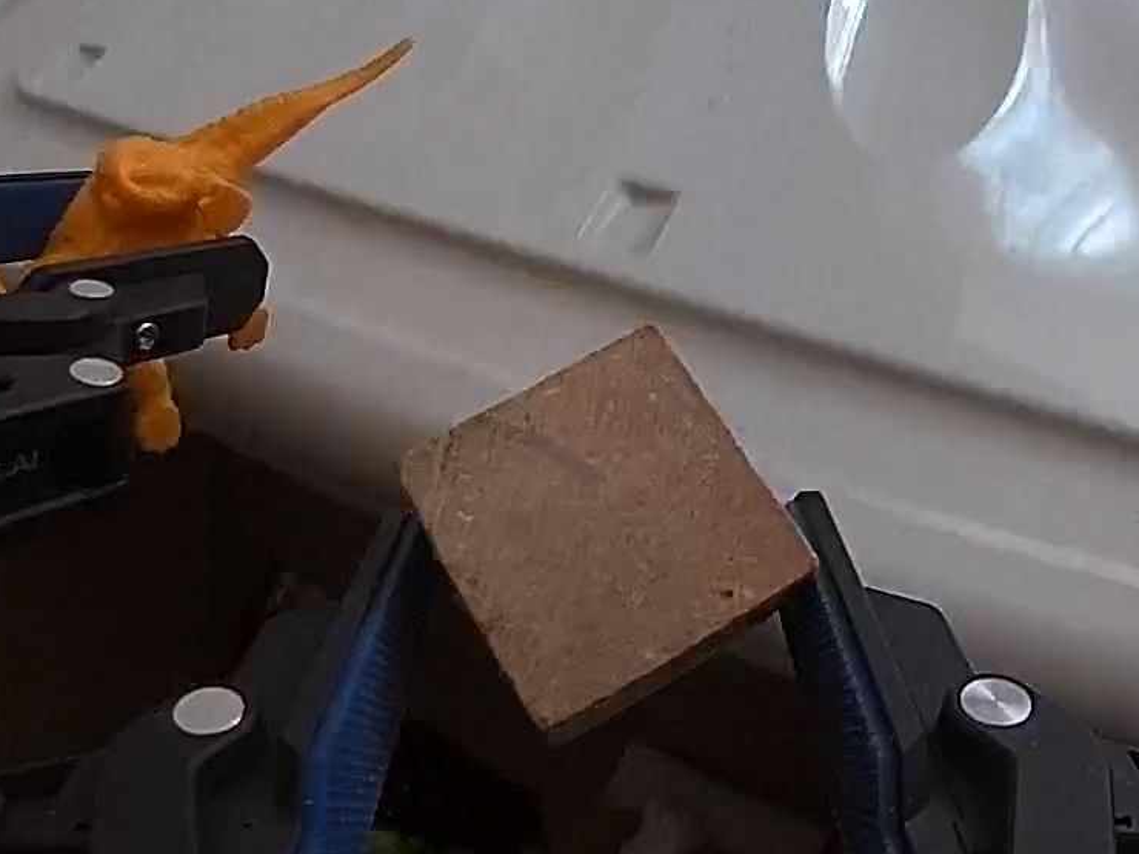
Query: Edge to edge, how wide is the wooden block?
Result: ~3.4 cm
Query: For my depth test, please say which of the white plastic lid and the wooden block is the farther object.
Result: the white plastic lid
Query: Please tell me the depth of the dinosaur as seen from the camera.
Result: ~16.1 cm
